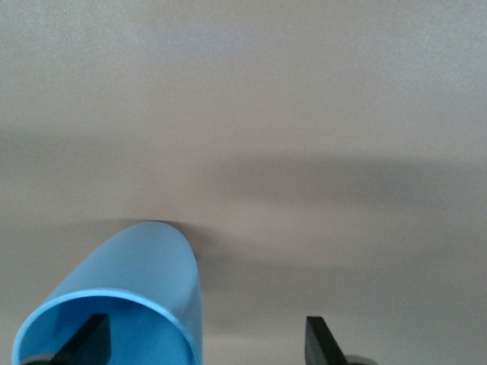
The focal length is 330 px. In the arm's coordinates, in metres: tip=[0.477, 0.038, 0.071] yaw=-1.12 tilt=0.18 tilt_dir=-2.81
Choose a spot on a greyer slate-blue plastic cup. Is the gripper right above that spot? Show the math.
Greyer slate-blue plastic cup: at (139, 278)
Going straight down, the gripper lands at: (210, 324)
Error right in the picture ≈ -0.028 m
Error up in the picture ≈ 0.032 m
Picture right, in the arm's axes = (cos(yaw), sin(yaw)) = (cos(-1.12), sin(-1.12)) = (0.436, -0.900)
Picture up, in the arm's axes = (-sin(yaw), cos(yaw)) = (0.900, 0.436)
Move = error right × picture right + error up × picture up = -0.028 × (0.436, -0.900) + 0.032 × (0.900, 0.436) = (0.017, 0.039) m
New position = tip + move = (0.477, 0.038) + (0.017, 0.039) = (0.494, 0.077) m
Distance to move = √(0.017² + 0.039²) = 0.043 m
Lined up (within 0.02 m)? 0.043 ≥ 0.02, so no
